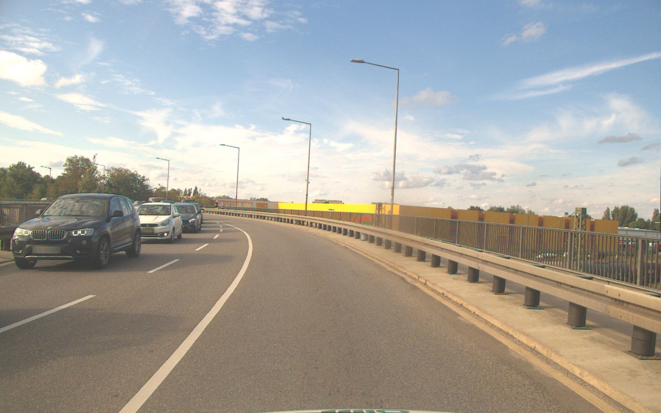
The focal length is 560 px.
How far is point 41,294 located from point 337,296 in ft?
16.1

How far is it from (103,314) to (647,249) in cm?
906

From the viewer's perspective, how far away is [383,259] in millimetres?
15730

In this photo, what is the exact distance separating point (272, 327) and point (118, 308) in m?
2.48

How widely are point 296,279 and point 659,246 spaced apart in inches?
259

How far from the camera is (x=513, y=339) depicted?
644cm

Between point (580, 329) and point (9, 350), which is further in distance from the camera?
point (580, 329)

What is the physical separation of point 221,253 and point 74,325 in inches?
404

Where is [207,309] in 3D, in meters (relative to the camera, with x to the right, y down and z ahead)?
(-1.87, 1.47, 8.10)

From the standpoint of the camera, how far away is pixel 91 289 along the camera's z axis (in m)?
9.63

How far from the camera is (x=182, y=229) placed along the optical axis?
23.5m

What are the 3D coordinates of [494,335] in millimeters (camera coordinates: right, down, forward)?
(1875, 1486, 6550)

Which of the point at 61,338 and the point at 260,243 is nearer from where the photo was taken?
the point at 61,338

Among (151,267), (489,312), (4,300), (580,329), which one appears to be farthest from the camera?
(151,267)

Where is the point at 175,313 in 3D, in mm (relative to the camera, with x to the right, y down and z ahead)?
(-2220, 1460, 7702)

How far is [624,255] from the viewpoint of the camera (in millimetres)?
10477

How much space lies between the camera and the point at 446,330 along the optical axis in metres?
6.84

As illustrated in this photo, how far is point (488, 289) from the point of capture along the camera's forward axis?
32.2 feet

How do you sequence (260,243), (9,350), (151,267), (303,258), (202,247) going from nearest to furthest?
(9,350), (151,267), (303,258), (202,247), (260,243)

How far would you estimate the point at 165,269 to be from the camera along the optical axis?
1285 centimetres

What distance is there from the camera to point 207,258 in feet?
50.5

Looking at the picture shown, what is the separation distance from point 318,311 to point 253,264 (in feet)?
20.7

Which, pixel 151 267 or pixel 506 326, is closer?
pixel 506 326
